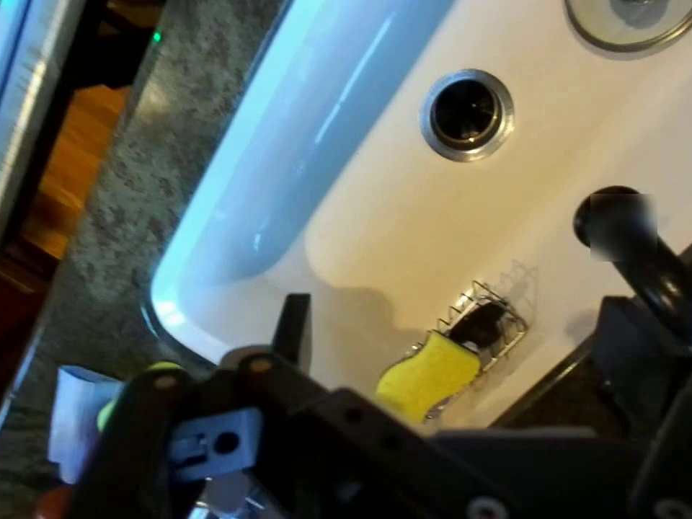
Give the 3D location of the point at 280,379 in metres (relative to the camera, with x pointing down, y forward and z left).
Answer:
(0.025, 0.111, 0.014)

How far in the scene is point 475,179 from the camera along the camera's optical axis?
69.0cm

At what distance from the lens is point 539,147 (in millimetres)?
659

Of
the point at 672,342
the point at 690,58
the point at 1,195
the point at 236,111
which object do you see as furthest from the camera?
the point at 1,195

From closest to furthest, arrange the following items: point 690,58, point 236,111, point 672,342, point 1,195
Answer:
point 672,342
point 236,111
point 690,58
point 1,195

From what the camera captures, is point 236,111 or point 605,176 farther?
point 605,176

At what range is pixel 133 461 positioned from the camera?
87mm

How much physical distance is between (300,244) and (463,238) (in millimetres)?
229

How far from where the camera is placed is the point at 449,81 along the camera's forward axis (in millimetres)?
646

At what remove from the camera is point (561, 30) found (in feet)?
1.977

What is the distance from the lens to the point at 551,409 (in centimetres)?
55.4

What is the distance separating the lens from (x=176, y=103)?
475 millimetres

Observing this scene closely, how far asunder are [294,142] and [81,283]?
292 millimetres

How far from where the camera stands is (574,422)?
557 mm

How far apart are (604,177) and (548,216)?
79mm

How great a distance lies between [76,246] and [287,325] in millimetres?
498

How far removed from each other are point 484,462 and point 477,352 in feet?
1.845

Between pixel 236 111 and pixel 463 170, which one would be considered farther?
pixel 463 170

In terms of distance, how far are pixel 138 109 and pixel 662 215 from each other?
537mm

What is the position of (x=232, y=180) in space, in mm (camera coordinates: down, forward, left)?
(-83, 556, 119)

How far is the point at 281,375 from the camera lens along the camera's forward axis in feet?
0.368

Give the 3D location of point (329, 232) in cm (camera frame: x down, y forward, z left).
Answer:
(-3.8, 74.5, 2.4)

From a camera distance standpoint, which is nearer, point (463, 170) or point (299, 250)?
point (463, 170)
